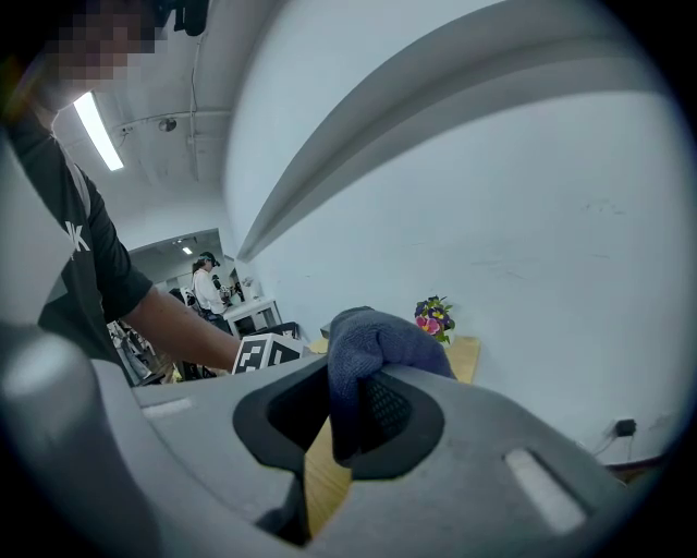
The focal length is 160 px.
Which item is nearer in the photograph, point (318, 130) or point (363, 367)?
point (363, 367)

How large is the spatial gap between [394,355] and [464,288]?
440 millimetres

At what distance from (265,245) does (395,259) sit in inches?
58.83

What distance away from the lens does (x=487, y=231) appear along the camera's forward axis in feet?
1.04

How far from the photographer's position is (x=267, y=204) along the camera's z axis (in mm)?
907

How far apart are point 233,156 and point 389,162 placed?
1758 mm

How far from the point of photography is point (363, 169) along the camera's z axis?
0.53m

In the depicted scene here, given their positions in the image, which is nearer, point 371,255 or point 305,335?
point 371,255

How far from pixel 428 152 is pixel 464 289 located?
392mm

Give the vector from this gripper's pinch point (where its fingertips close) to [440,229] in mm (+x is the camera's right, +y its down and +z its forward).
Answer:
(272, -179, 300)

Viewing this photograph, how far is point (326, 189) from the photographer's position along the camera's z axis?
701 mm

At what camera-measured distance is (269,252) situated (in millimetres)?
1557

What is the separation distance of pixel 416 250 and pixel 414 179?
21.1cm

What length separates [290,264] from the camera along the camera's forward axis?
1241 mm

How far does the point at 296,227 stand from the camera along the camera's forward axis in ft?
3.29

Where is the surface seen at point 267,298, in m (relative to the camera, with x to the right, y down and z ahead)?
(-1.019, 0.303, 2.037)

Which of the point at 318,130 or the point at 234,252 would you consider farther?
the point at 234,252

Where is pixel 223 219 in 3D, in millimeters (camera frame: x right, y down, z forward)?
(-2263, -1041, 2581)

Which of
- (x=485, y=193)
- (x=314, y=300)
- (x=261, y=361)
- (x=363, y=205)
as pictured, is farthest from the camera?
(x=314, y=300)

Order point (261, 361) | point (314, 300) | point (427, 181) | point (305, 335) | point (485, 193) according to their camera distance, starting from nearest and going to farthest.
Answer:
1. point (261, 361)
2. point (485, 193)
3. point (427, 181)
4. point (314, 300)
5. point (305, 335)

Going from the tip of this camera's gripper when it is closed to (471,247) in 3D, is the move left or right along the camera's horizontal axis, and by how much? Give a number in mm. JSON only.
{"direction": "right", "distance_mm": 332}

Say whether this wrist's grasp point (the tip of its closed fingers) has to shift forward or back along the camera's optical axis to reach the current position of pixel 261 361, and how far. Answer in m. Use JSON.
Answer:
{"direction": "forward", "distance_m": 0.060}

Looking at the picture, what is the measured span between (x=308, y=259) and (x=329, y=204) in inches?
15.69

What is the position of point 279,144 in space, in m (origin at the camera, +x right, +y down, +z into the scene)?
(-0.292, -0.585, 0.590)

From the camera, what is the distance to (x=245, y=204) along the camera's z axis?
1215 millimetres

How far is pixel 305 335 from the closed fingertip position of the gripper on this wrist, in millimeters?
1501

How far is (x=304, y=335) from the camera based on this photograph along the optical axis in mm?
1498
